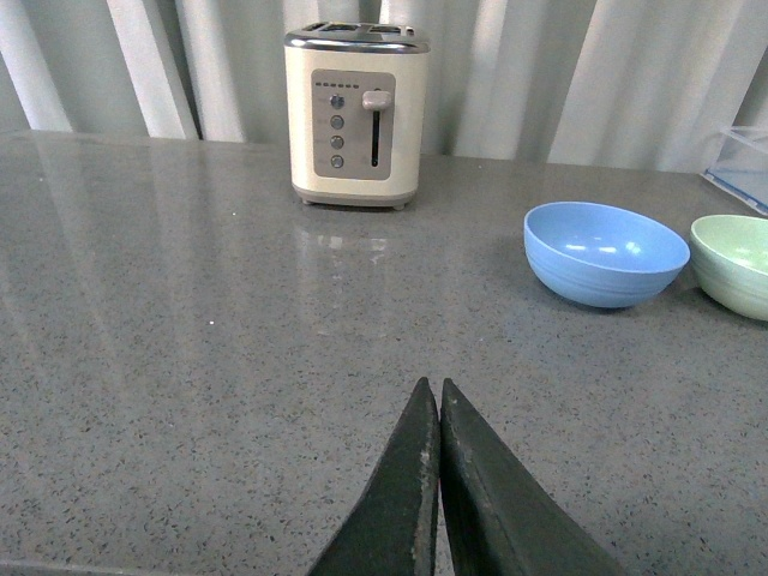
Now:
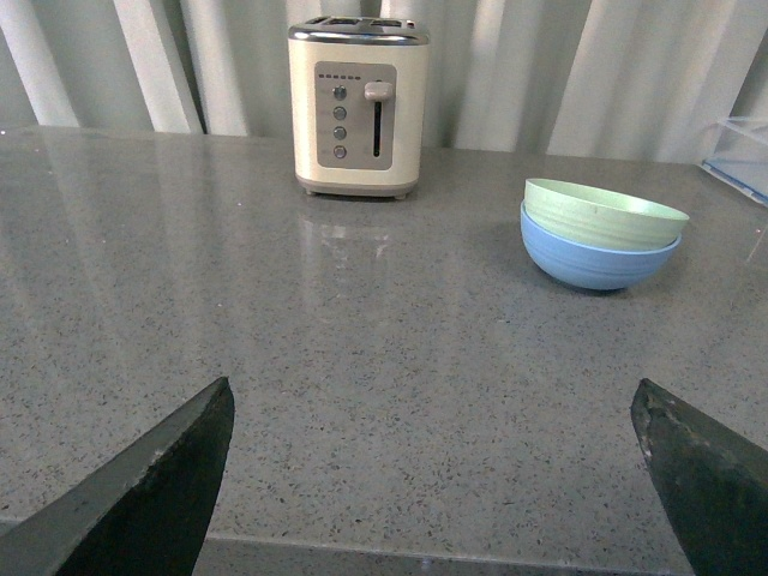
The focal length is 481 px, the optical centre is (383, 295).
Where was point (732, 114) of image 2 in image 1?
[735, 124]
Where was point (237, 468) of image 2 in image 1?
[225, 502]
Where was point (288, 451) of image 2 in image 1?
[280, 484]
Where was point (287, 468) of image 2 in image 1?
[278, 502]
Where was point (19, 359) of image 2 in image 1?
[0, 381]
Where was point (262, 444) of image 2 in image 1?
[252, 475]
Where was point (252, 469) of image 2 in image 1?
[241, 504]
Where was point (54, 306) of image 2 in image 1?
[39, 323]
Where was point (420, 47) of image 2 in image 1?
[420, 55]
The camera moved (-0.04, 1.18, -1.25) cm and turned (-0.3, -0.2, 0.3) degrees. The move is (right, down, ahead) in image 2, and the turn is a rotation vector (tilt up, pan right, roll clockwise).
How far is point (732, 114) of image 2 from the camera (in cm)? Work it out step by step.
In image 1: (735, 124)
Lens distortion: small
With the camera's turn undone = (735, 124) rotated by (0.3, 0.2, -0.3) degrees = (737, 119)
Shift in x = 737 − 732 = 5 px, too small to triangulate
Estimated depth ≈ 75.0 cm
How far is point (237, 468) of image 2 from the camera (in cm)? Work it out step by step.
In image 1: (225, 502)
Lens distortion: small
With the camera's turn undone = (225, 502) rotated by (0.3, 0.2, -0.3) degrees = (228, 500)
Shift in y = 500 − 468 = 32 px
Pixels from centre = 500 − 295 = 205 px
Depth = (focal length × move down − pixels from centre × move ahead) / shift = (481 × 1.18 − 205 × (-1.25)) / 32 = (567.58 − (-256.25)) / 32 = 823.83 / 32 = 25.7 cm
